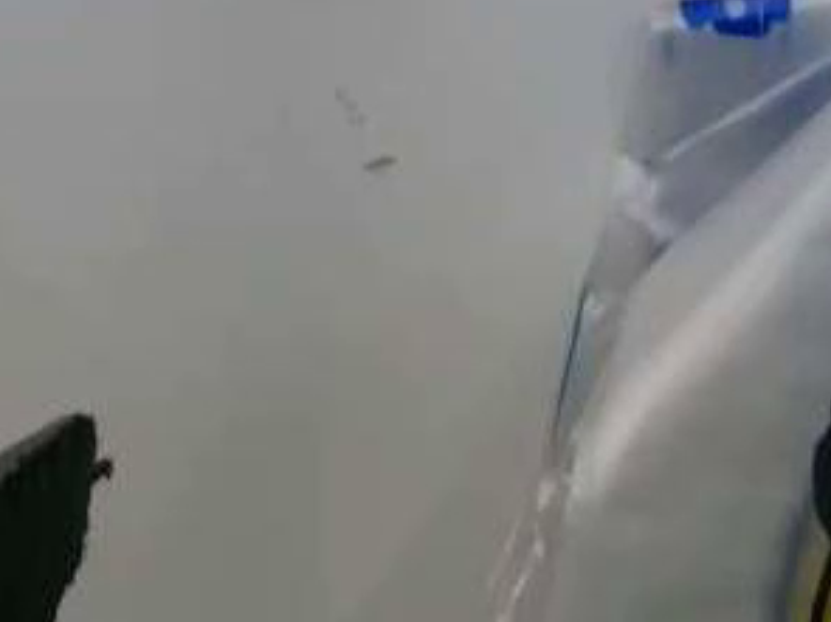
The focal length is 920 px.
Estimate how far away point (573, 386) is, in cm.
38.2
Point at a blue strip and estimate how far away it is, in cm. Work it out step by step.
Pixel: (739, 9)
Edges: (680, 12), (790, 12)
Apparent size = 790 − 680 = 110 px
Physical size ≈ 4.2 cm
Depth = focal length × physical size / apparent size = 920 × 4.2 / 110 = 35.1 cm
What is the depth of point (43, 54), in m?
0.348
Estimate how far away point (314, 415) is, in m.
0.380
